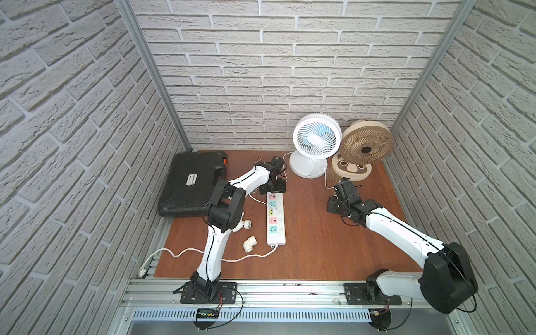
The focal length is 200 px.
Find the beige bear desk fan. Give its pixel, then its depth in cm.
(363, 144), 92.3 cm
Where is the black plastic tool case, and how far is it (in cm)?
(194, 181), 98.6 cm
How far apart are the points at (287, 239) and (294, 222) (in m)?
0.094
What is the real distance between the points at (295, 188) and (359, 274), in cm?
47.2
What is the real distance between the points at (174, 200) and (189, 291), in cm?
38.3
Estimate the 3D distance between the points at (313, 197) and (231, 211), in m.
0.555
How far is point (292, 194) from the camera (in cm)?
102.9
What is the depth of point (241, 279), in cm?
79.4
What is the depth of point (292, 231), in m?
0.918
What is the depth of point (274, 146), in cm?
125.3
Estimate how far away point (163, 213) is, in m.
0.892
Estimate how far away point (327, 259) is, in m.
0.837
